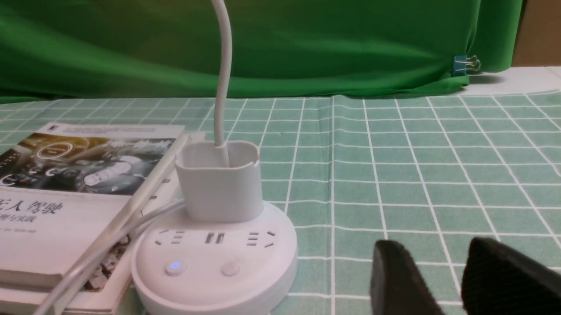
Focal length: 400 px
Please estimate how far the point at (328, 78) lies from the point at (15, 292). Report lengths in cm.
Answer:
approximately 52.0 cm
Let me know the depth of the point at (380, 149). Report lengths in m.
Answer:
approximately 0.506 m
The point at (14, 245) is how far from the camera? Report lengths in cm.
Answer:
approximately 32.4 cm
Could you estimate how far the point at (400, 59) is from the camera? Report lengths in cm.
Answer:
approximately 63.7 cm
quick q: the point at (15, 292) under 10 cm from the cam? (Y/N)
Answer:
N
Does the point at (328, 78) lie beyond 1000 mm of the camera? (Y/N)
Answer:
N
